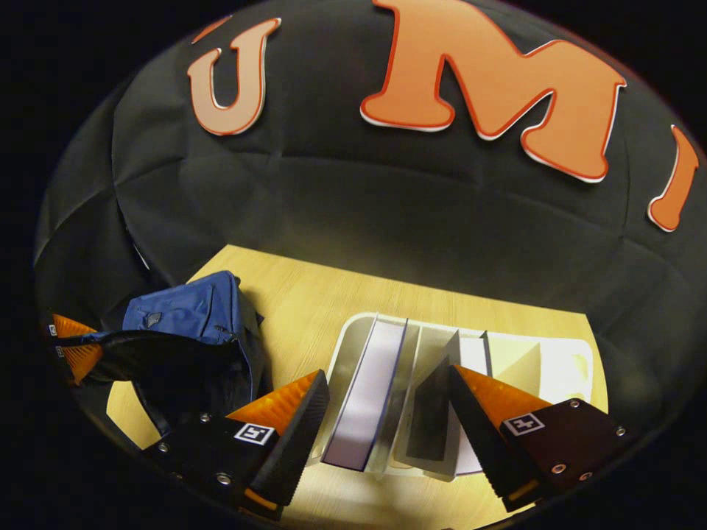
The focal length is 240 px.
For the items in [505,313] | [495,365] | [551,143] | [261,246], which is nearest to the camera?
[551,143]

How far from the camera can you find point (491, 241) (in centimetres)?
35.5

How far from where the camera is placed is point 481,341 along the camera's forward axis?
0.178 m

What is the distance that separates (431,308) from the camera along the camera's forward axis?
0.477 metres

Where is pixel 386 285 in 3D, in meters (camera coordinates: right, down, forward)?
(0.074, 0.052, 0.528)

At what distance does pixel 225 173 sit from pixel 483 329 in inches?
26.17

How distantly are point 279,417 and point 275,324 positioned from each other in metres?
0.393

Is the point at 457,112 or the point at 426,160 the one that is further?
the point at 426,160

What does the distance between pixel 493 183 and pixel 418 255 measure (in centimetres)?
22.3

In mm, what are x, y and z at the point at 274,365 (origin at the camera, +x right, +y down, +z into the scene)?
(-150, 206, 380)

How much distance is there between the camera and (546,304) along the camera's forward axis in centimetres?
43.0

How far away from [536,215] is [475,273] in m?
0.198

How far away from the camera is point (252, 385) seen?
0.281 m

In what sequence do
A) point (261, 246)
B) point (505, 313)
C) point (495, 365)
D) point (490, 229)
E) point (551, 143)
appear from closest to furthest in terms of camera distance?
point (551, 143)
point (495, 365)
point (490, 229)
point (505, 313)
point (261, 246)

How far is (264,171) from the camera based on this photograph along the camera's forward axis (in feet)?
1.279

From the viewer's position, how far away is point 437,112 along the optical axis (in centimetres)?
21.6

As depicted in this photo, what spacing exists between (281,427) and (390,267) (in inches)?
18.02

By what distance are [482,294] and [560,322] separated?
0.836 feet

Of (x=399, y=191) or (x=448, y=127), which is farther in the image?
(x=399, y=191)

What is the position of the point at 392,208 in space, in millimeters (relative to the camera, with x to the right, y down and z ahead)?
(63, -106, 377)

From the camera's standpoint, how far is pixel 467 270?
0.439 meters

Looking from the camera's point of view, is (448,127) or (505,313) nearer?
(448,127)

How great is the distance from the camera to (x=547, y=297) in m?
0.412
